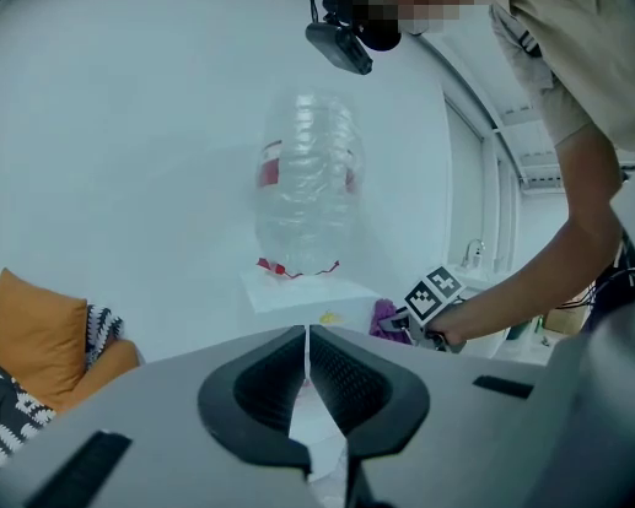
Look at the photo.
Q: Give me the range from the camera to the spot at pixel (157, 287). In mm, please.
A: about 495 millimeters
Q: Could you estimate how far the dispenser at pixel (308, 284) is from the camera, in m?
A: about 0.453 meters
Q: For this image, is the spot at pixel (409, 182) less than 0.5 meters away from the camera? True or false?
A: false
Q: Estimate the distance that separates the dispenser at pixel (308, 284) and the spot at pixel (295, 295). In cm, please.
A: about 6.6 centimeters
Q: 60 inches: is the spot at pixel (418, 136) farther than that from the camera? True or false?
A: false
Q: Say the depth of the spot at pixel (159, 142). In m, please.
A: about 0.418 meters
